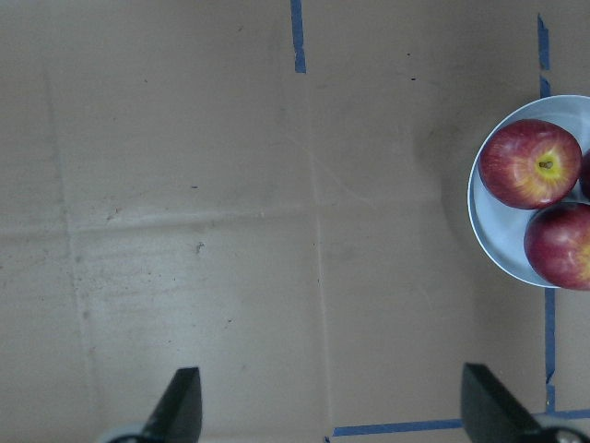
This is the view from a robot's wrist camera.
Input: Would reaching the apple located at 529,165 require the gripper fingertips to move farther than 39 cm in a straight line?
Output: no
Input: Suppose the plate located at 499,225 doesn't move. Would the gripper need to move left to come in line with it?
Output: no
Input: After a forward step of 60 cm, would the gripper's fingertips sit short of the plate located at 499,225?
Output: no
